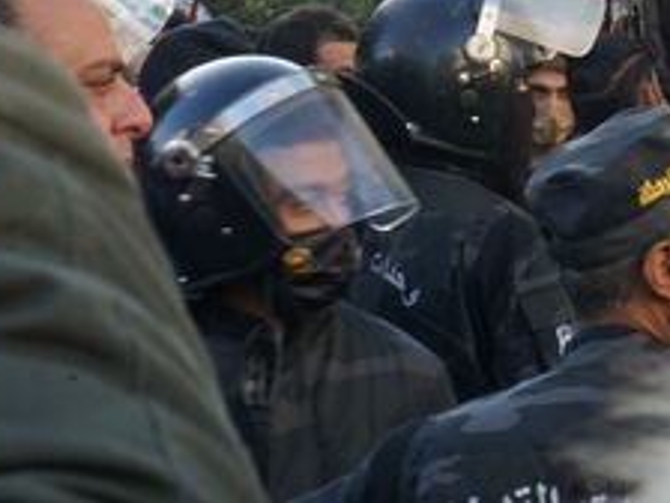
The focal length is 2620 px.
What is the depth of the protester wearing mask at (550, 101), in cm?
739.8
